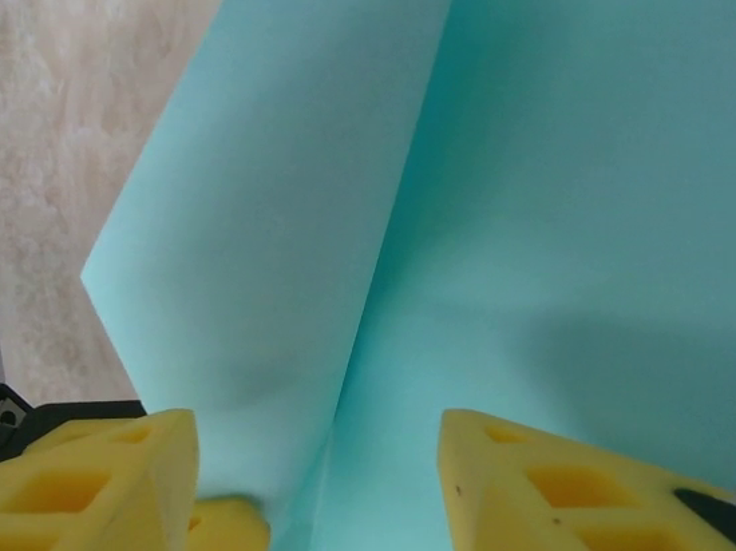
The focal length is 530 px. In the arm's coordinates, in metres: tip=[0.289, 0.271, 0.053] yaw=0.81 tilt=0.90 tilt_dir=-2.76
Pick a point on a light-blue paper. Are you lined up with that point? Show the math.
Light-blue paper: at (554, 289)
Where the gripper would land if it went straight down: (455, 375)
Error right in the picture ≈ 0.022 m
Error up in the picture ≈ 0.024 m
Picture right, in the arm's axes = (cos(yaw), sin(yaw)) = (cos(0.81), sin(0.81)) = (0.689, 0.724)
Picture up, in the arm's axes = (-sin(yaw), cos(yaw)) = (-0.724, 0.689)
Move = error right × picture right + error up × picture up = 0.022 × (0.689, 0.724) + 0.024 × (-0.724, 0.689) = (-0.002, 0.032) m
Goal = tip + move = (0.289, 0.271) + (-0.002, 0.032) = (0.287, 0.303) m
Length of the move = √((-0.002)² + 0.032²) = 0.032 m
Lined up (within 0.02 m)? 0.032 ≥ 0.02, so no
